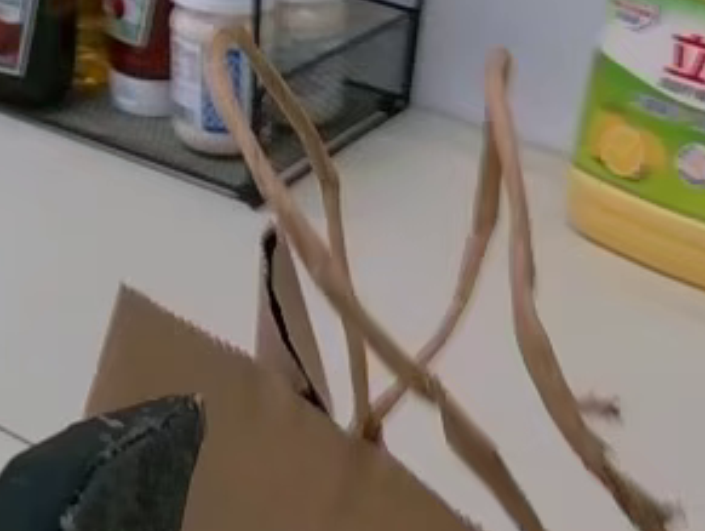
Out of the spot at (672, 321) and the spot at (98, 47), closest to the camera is the spot at (672, 321).
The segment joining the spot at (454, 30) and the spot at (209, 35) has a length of 178 millimeters.
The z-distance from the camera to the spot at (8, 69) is 578 millimeters.
